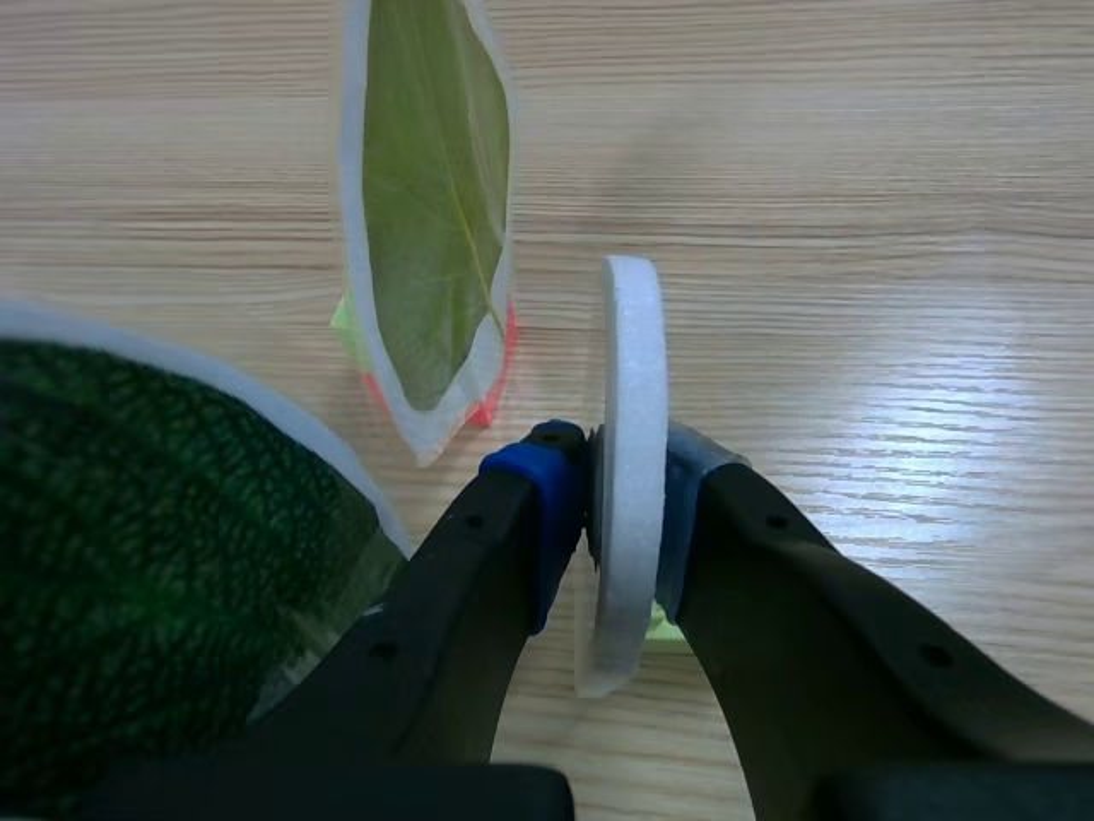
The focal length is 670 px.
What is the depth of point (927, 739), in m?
0.073
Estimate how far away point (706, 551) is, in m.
0.126
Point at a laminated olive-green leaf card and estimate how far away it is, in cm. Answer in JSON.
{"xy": [428, 206], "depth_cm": 11.6}
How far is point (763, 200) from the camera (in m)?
0.213
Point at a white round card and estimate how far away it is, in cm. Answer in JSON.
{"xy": [633, 342], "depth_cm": 11.4}
